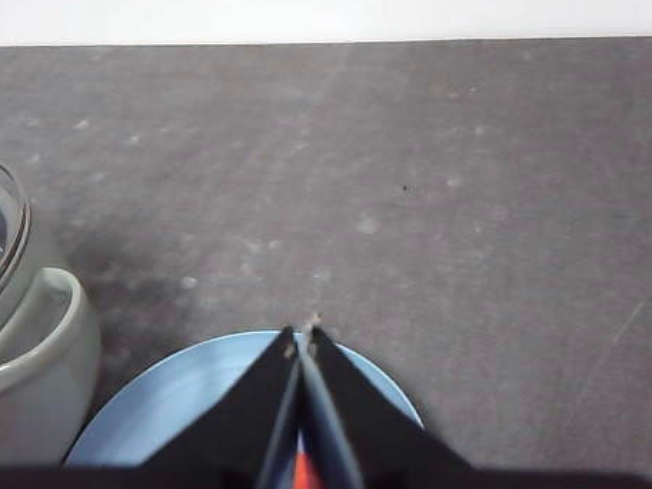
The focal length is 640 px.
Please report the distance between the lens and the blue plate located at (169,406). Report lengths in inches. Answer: It's roughly 15.4 inches from the lens.
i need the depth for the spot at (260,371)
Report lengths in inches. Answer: Somewhere near 4.2 inches.
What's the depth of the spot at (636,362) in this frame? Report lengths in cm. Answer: The camera is 38.9 centimeters from the spot at (636,362).
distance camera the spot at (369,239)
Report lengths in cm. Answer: It's roughly 49.7 centimeters from the lens.
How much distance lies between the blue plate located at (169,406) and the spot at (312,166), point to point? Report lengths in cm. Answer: Approximately 26.7 centimeters.
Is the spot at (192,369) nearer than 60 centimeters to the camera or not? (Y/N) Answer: Y
